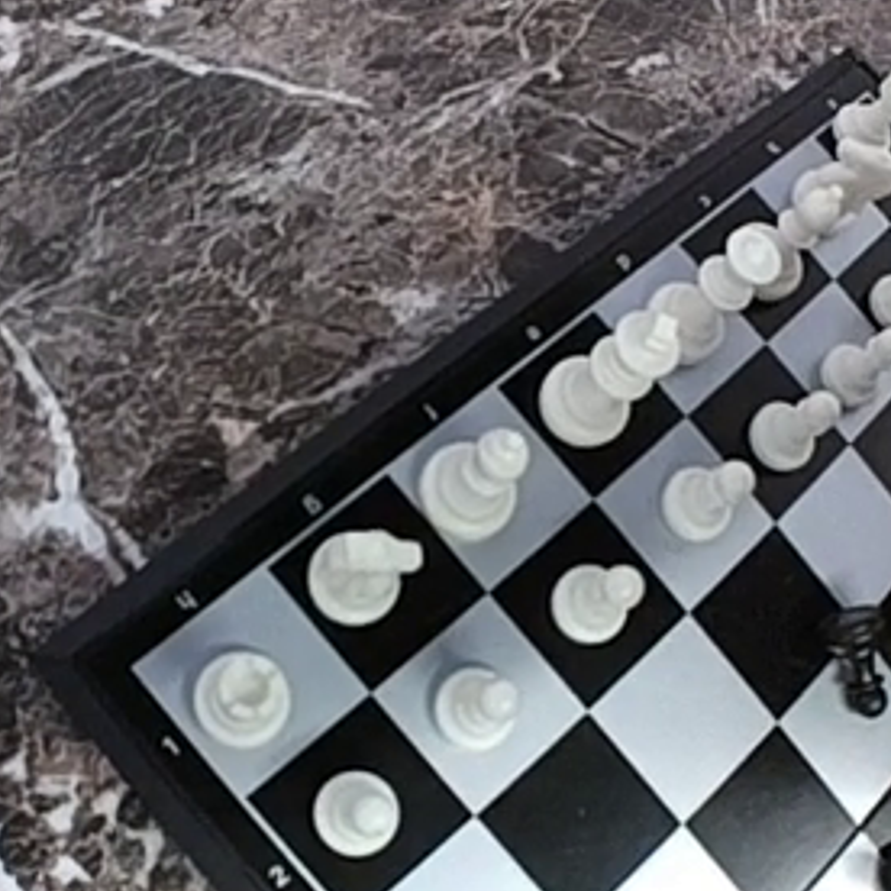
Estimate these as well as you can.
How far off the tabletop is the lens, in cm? 22.8 centimeters
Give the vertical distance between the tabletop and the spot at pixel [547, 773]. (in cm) 1.7 centimeters
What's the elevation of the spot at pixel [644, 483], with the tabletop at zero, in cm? 1.8 centimeters
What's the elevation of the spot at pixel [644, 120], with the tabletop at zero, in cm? 0.0 centimeters
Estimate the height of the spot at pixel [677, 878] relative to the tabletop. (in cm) 1.7 centimeters
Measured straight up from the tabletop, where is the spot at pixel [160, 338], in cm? 0.0 centimeters
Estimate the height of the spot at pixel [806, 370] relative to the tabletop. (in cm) 1.7 centimeters
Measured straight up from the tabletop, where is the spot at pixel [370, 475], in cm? 1.7 centimeters
